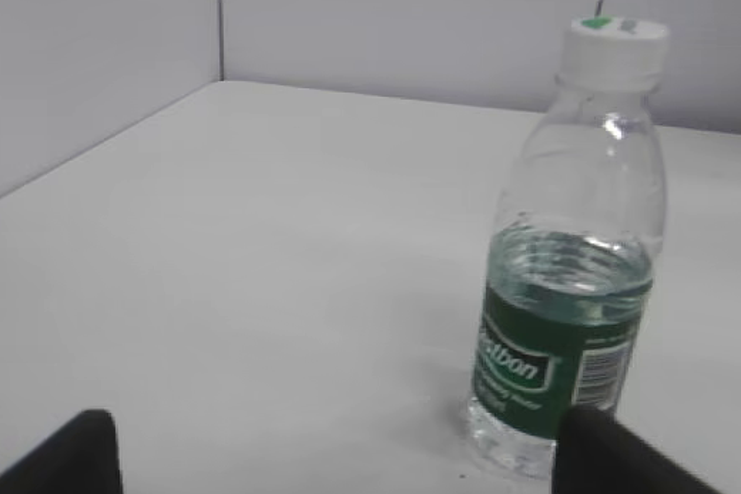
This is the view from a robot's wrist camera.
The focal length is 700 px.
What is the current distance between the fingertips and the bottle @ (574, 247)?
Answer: The bottle @ (574, 247) is 16.0 cm away.
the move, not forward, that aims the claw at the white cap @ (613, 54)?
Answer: Shift 8.9 cm right and 5.4 cm up.
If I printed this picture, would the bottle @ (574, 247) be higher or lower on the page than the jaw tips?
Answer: The bottle @ (574, 247) is higher in the picture.
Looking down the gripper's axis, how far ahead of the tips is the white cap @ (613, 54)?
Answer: Approx. 13.3 cm.
